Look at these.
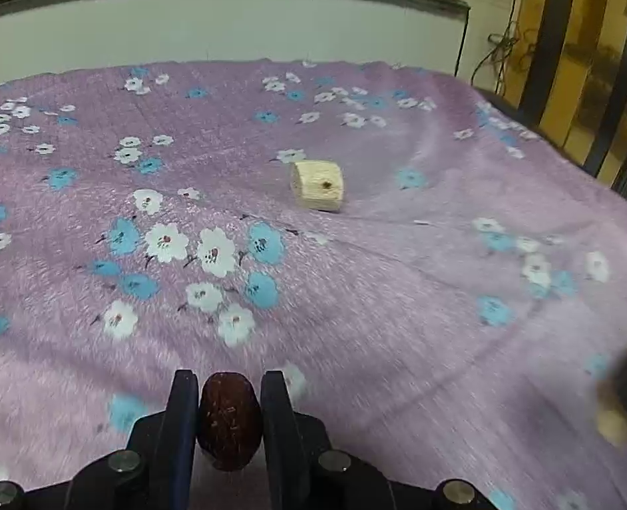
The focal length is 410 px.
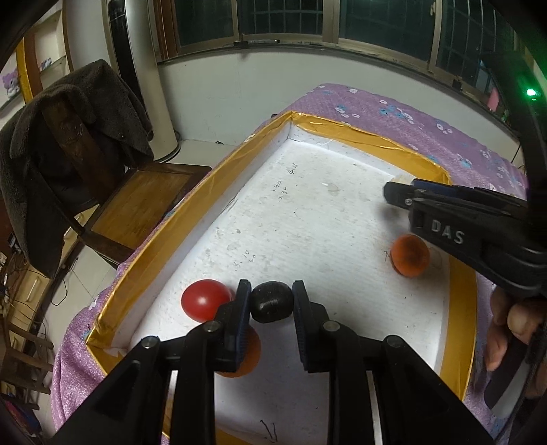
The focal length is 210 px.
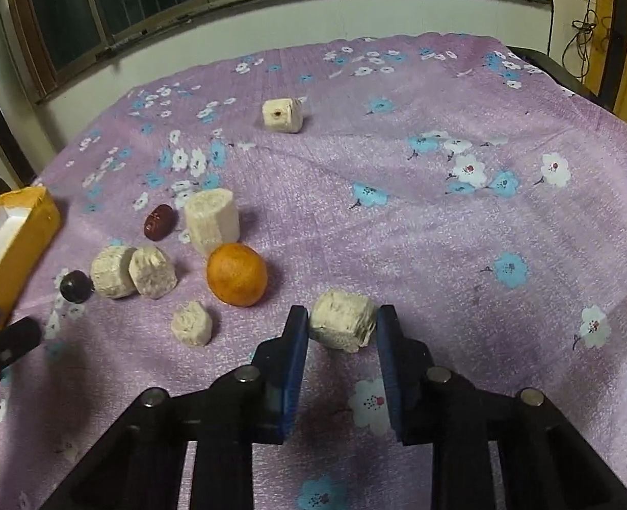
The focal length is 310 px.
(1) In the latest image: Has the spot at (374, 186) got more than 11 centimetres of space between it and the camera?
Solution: yep
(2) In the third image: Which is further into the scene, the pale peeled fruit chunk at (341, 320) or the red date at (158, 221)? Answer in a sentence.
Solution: The red date sits farther back.
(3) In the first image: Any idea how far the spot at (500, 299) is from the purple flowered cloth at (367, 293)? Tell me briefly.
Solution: 8.8 centimetres
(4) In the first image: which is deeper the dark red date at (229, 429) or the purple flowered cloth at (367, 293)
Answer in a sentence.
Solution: The purple flowered cloth is more distant.
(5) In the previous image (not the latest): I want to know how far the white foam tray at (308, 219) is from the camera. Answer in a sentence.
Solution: Its depth is about 18.0 centimetres.
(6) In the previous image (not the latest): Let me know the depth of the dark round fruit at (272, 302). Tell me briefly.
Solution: 10.3 centimetres.
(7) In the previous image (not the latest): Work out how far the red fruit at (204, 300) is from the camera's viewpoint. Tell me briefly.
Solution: About 10.9 centimetres.
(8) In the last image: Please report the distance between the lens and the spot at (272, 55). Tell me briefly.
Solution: About 45.7 centimetres.
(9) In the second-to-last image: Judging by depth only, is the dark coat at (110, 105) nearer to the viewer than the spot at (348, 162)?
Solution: nope
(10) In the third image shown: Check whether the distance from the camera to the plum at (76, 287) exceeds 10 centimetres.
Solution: yep
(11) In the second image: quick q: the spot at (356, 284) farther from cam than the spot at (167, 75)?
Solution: nope
